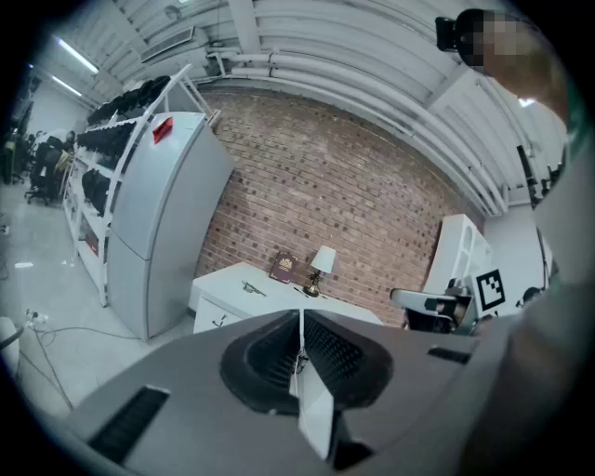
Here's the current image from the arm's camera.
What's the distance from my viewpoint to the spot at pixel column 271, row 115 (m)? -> ~1.107 metres
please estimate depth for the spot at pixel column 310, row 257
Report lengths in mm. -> ~1128 millimetres
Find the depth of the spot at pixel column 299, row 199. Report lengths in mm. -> ~1122 millimetres
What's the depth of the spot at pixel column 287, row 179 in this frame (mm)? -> ~1118 millimetres
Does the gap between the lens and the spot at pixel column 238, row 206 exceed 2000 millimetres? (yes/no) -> no
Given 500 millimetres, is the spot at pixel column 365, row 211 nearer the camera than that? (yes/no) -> no
